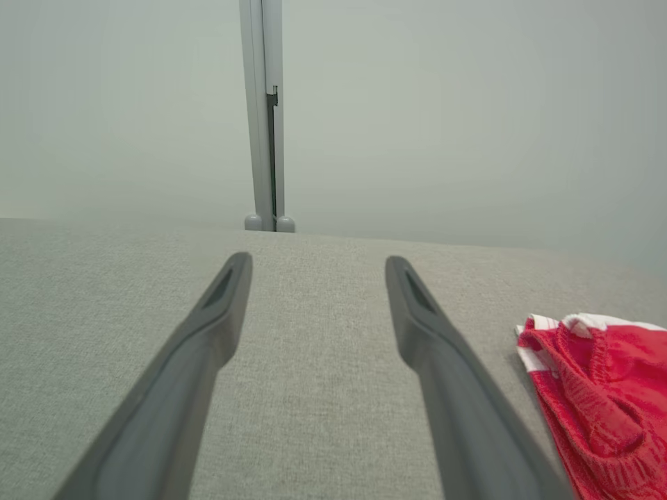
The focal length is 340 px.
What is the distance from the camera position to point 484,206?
678 millimetres

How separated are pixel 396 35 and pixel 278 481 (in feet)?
1.971

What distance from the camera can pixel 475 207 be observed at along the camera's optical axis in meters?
0.680

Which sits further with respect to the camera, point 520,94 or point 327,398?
point 520,94

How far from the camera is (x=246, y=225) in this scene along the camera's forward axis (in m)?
0.733

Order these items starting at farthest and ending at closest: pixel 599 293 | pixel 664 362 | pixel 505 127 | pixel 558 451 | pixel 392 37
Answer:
1. pixel 505 127
2. pixel 392 37
3. pixel 599 293
4. pixel 664 362
5. pixel 558 451

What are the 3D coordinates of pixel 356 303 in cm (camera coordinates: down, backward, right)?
(4.9, -31.1, 2.0)

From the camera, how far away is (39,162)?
687mm

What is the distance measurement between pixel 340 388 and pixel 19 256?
1.253 feet

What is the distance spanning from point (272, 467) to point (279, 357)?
0.252ft

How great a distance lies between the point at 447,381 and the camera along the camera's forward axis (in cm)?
7.0

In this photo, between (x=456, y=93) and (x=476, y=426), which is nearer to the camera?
(x=476, y=426)

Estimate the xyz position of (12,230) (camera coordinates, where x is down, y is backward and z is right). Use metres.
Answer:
(-0.025, -0.413, -0.415)

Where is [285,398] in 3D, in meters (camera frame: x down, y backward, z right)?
(0.099, -0.226, -0.032)

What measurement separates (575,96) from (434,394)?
26.85 inches

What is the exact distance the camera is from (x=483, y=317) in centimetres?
30.7

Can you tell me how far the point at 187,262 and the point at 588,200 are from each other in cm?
71.4

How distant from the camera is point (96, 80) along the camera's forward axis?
0.594 m

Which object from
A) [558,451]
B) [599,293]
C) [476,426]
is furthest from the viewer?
[599,293]

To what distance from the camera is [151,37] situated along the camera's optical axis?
55.5 centimetres

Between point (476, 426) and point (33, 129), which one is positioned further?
point (33, 129)

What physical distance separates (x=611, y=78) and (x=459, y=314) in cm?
53.1

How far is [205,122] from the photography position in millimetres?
627
